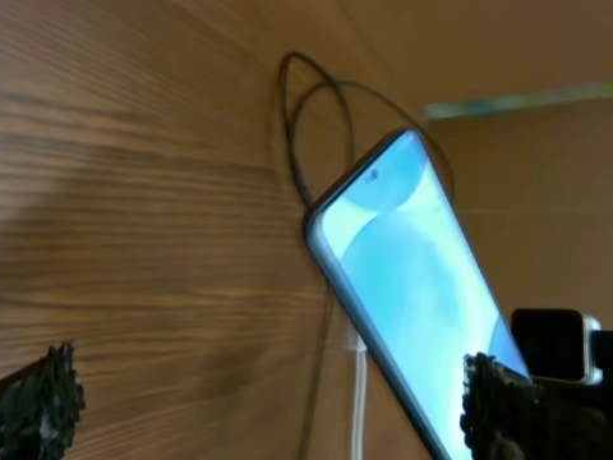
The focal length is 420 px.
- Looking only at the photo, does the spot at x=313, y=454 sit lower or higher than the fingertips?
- Lower
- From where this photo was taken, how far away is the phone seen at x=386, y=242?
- 0.145 m
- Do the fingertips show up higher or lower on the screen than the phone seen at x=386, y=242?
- Lower
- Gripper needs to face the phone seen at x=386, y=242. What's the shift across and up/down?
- Right 0.039 m, then up 0.005 m
